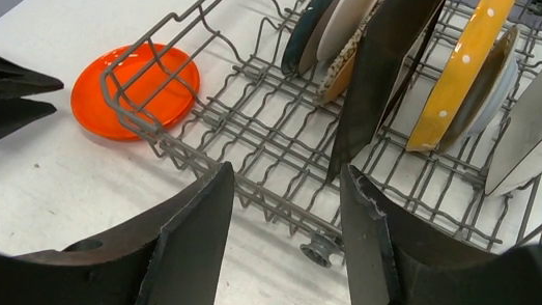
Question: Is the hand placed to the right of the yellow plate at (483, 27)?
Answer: Nope.

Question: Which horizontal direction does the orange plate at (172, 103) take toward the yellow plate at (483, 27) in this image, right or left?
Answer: right

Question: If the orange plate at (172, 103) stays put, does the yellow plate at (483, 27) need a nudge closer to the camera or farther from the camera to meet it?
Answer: farther

